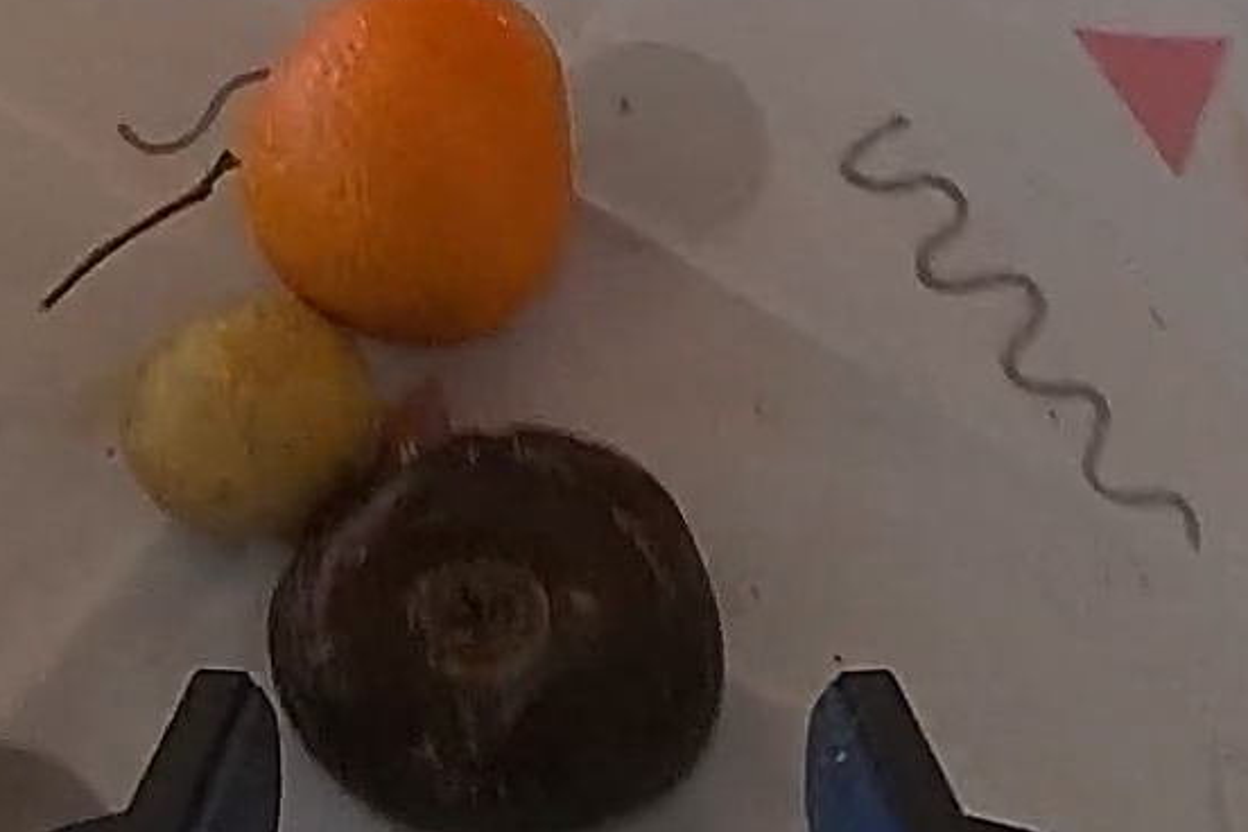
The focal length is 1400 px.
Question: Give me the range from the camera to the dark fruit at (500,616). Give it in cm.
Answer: Approximately 13.1 centimetres

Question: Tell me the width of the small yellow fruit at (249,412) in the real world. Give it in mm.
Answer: Approximately 27 millimetres

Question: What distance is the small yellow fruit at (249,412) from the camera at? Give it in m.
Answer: Approximately 0.139 metres

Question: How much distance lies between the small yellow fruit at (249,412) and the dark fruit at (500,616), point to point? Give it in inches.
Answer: Approximately 1.3 inches

